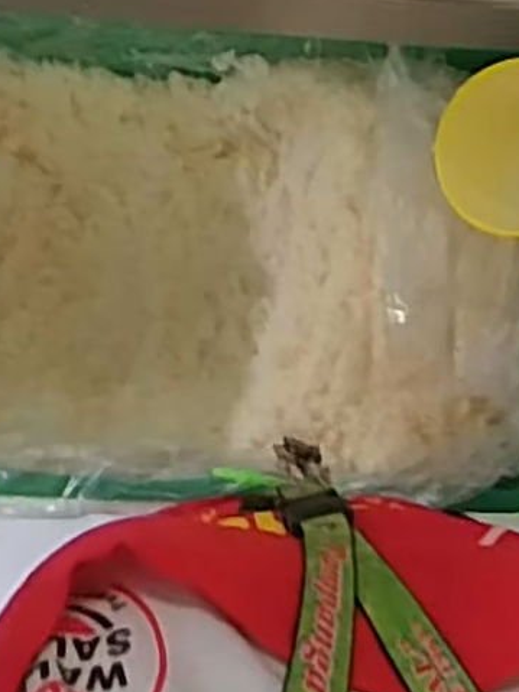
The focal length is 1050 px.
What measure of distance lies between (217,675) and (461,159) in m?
0.310

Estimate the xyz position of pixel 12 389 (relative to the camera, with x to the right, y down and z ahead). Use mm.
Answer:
(-214, 37, 936)

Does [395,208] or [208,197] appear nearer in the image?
[395,208]

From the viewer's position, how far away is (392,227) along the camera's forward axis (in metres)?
0.760

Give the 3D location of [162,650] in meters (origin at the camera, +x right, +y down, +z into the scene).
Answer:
(-0.027, 0.085, 0.304)

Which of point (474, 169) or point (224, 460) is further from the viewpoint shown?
point (224, 460)

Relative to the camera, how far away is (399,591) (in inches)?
14.00

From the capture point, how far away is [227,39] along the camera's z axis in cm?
76.5

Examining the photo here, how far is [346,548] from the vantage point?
1.264 feet

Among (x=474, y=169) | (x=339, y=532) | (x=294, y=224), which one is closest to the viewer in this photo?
(x=339, y=532)

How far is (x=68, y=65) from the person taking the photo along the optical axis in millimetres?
859

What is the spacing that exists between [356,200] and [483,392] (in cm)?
17.4

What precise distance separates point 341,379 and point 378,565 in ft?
1.289

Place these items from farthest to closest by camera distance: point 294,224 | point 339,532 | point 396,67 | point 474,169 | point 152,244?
1. point 152,244
2. point 294,224
3. point 396,67
4. point 474,169
5. point 339,532

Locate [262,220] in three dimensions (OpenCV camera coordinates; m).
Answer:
(0.002, -0.104, 0.862)

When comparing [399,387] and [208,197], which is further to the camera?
[208,197]

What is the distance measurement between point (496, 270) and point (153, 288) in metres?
0.320

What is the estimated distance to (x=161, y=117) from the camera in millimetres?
877

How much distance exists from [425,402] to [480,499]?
0.079 meters

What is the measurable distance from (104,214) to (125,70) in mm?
142

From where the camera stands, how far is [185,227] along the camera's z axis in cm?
91.6

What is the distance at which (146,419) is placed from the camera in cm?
90.1

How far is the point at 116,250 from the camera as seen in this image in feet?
3.091
